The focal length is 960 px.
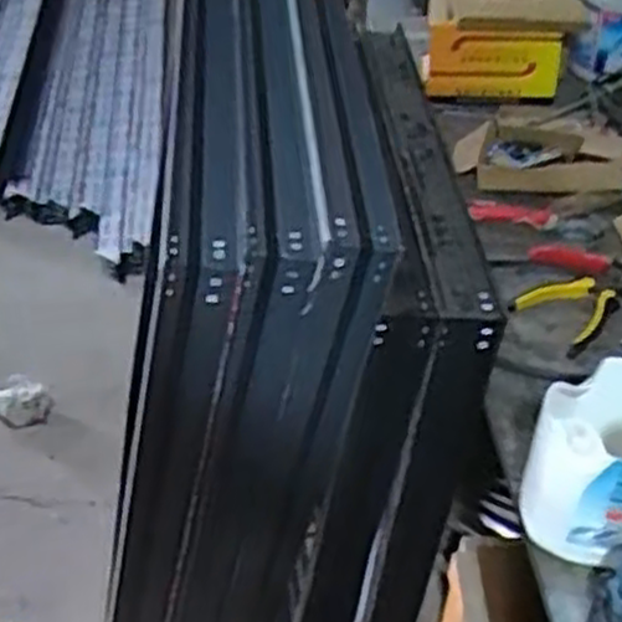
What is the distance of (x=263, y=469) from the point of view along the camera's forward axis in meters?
1.014

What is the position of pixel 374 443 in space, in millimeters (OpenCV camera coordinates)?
(69, 144, 1041)

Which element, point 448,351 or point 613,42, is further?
point 613,42

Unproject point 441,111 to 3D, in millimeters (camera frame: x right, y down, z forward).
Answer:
(195, -299, 1420)

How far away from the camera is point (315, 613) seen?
1.132m

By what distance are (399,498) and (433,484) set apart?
1.66 inches

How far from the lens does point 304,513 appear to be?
1065mm

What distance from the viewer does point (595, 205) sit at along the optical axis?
1.240 m

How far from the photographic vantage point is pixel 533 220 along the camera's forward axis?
1226 millimetres

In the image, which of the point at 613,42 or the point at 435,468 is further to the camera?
the point at 613,42

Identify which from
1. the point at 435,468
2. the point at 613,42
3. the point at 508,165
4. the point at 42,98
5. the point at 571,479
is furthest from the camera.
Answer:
the point at 42,98

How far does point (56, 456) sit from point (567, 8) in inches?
49.72

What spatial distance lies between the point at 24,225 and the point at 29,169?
19.4 cm

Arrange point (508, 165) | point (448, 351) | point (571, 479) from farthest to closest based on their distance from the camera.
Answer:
point (508, 165) > point (448, 351) > point (571, 479)

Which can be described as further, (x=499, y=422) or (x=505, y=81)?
(x=505, y=81)

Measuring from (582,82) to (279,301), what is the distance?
806 mm

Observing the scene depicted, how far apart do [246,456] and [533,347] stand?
0.327 m

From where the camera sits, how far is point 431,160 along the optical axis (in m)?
1.218

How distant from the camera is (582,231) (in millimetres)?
1208

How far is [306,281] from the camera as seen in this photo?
2.850 ft

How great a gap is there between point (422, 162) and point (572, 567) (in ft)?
1.824

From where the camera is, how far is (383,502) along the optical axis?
1085 mm

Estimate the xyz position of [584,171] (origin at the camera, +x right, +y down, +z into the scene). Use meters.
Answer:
(0.368, -0.187, 1.276)
